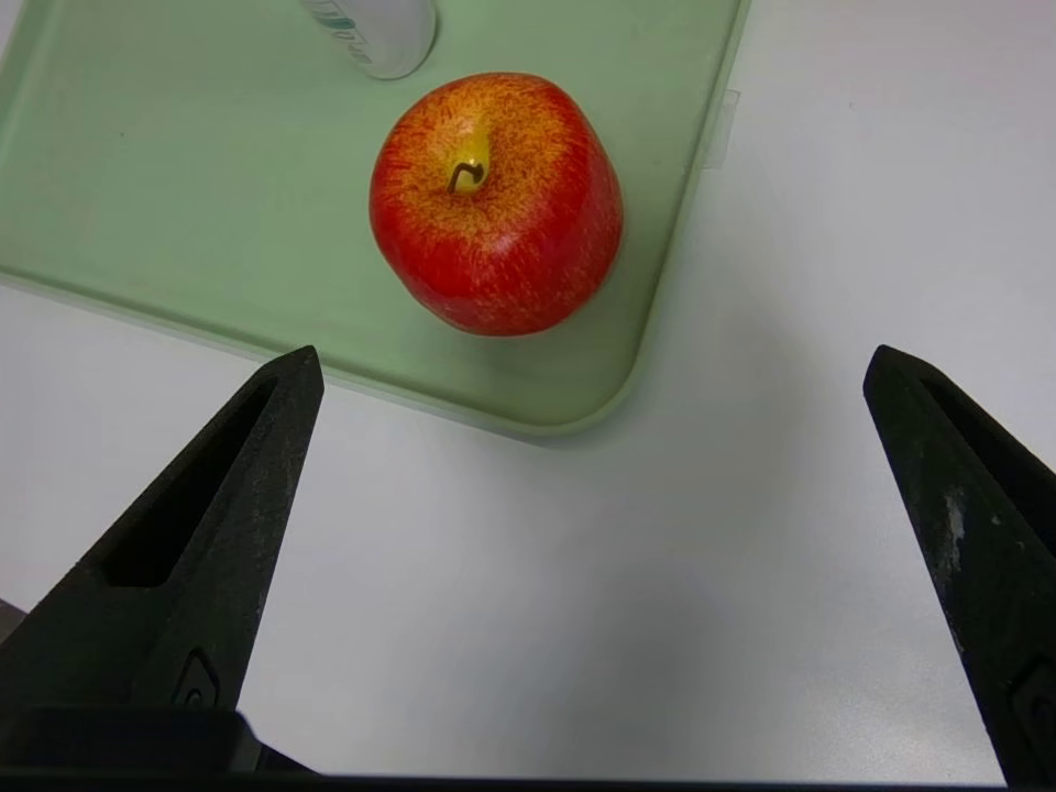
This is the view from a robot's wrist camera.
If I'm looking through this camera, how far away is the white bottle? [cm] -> Depth: 28.6 cm.
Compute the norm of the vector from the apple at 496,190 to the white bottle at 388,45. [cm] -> Around 13.0 cm, point to point.
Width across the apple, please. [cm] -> Best guess: 7.0 cm.
